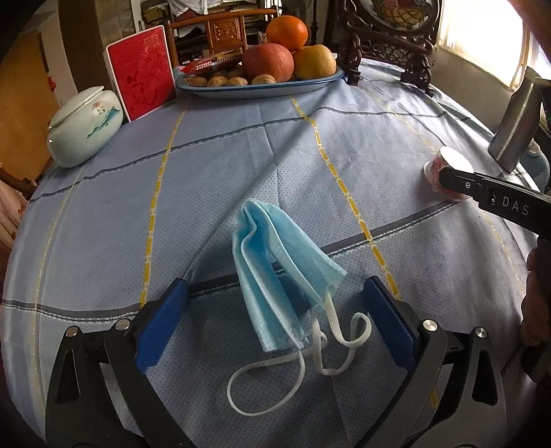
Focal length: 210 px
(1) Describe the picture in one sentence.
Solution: A crumpled light blue face mask lies on a table covered with a grey-blue striped cloth, between the fingers of a gripper, while a second gripper on the right holds a small round object and a dish of fruit sits at the back.
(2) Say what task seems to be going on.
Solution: Picking up items from a table
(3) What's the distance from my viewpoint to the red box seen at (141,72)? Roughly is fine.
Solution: 21 centimetres
